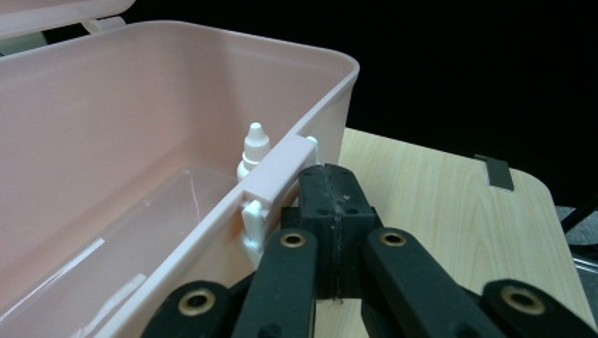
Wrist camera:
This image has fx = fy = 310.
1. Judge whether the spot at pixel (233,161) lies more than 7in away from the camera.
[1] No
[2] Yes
2
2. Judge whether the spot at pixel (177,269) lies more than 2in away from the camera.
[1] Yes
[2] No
1
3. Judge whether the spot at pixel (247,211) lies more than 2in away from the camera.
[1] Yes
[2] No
1
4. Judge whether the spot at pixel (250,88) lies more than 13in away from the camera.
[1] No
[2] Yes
1
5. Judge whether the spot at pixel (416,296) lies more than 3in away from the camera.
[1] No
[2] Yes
1
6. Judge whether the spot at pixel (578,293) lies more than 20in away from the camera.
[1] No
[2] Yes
1
